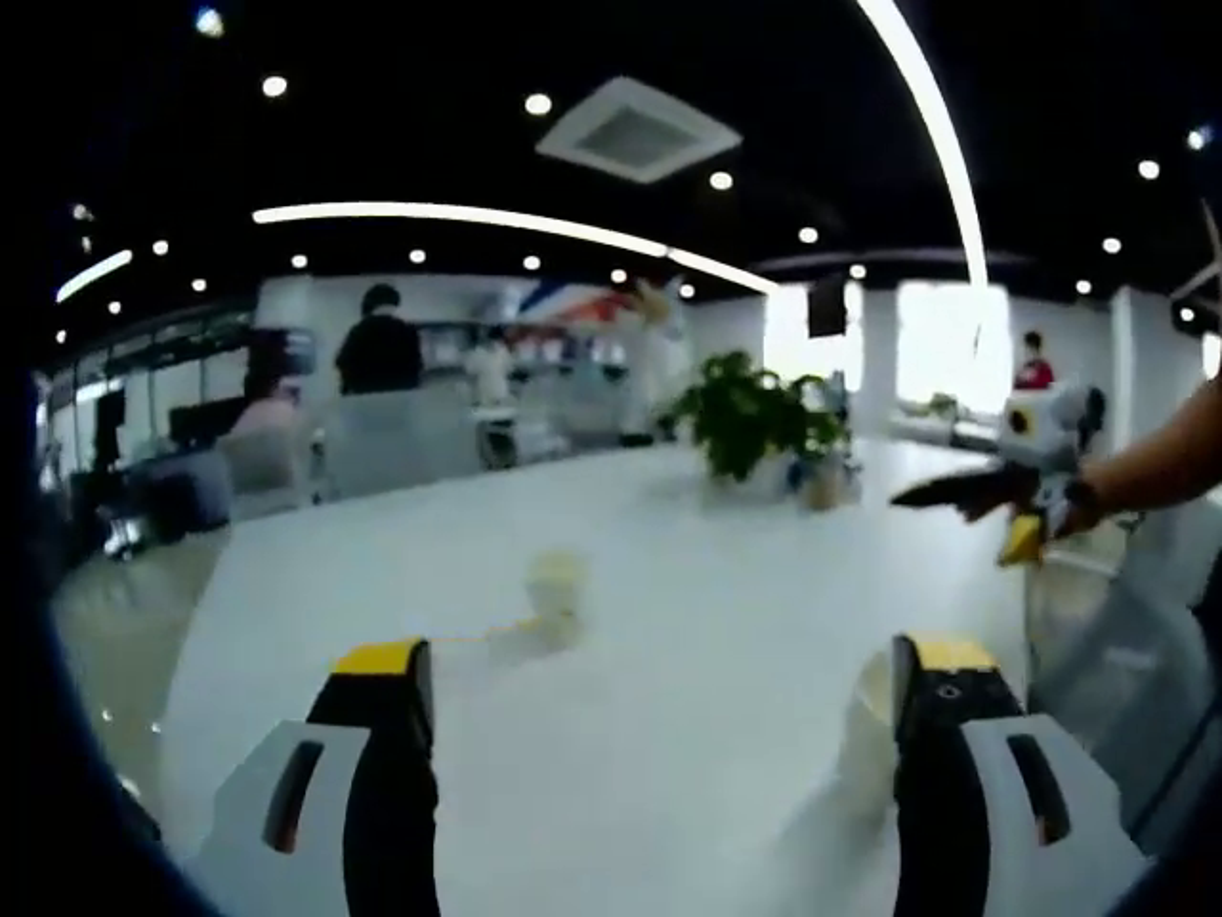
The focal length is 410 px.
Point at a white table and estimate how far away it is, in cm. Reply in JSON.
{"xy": [688, 763], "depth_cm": 23.7}
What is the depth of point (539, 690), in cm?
30.9
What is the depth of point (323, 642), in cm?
31.0
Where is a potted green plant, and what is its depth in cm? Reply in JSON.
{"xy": [755, 409], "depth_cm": 74.0}
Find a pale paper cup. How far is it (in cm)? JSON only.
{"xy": [552, 593], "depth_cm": 35.8}
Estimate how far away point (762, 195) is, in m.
3.112
